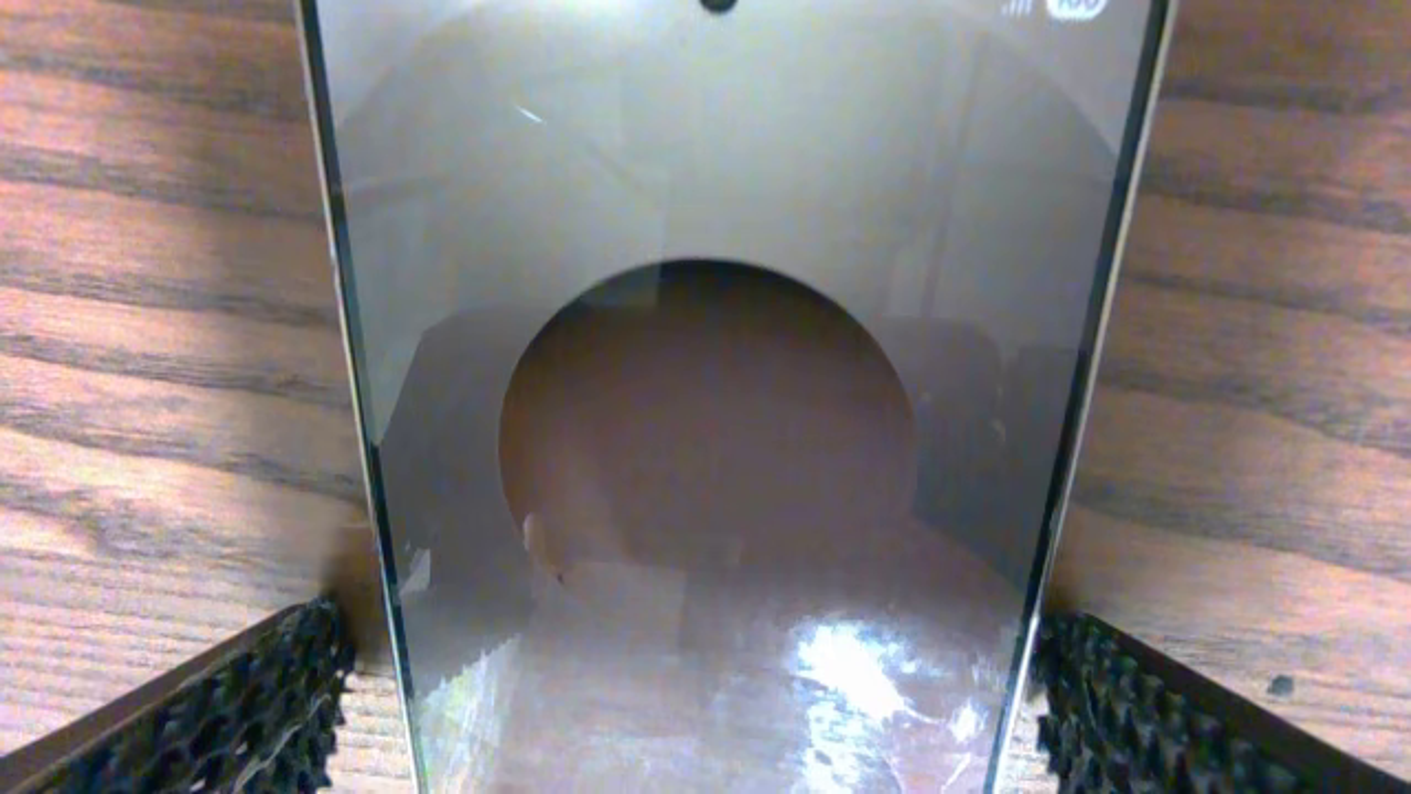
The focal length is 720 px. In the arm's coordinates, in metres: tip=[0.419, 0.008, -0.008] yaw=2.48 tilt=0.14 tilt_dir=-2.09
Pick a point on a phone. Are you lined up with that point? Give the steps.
Phone: at (728, 331)
Going straight down, the gripper lands at: (703, 651)
Gap right in the picture: about 0.002 m
Gap up in the picture: about 0.045 m
Picture right, in the arm's axes = (cos(yaw), sin(yaw)) = (cos(2.48), sin(2.48)) = (-0.789, 0.614)
Picture up, in the arm's axes = (-sin(yaw), cos(yaw)) = (-0.614, -0.789)
Move = gap right * picture right + gap up * picture up = 0.002 * (-0.789, 0.614) + 0.045 * (-0.614, -0.789) = (-0.029, -0.034) m
Target = tip + move = (0.419, 0.008) + (-0.029, -0.034) = (0.390, -0.026) m
Length of the move = sqrt((-0.029)^2 + (-0.034)^2) = 0.045 m
Lined up (within 0.02 m)? 0.045 >= 0.02, so no
